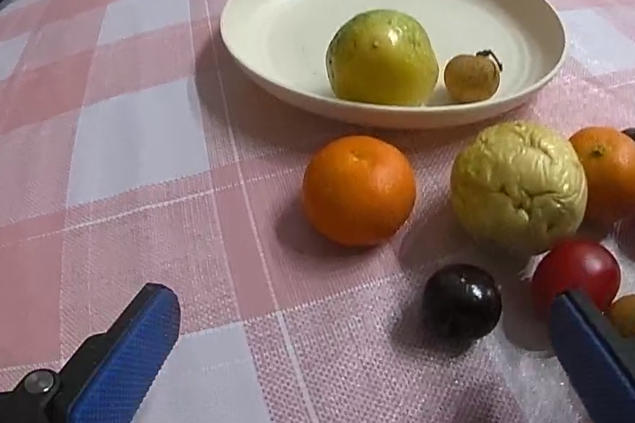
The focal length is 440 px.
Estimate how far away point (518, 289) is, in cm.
16.3
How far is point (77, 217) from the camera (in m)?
0.18
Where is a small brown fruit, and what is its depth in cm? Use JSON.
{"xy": [472, 78], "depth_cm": 21.6}
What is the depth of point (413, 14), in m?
0.30
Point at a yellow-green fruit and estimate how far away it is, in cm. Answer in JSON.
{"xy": [380, 57], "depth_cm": 18.8}
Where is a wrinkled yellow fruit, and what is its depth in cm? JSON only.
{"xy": [517, 186], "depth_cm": 14.2}
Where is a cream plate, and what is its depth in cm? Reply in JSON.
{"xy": [303, 12], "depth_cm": 29.9}
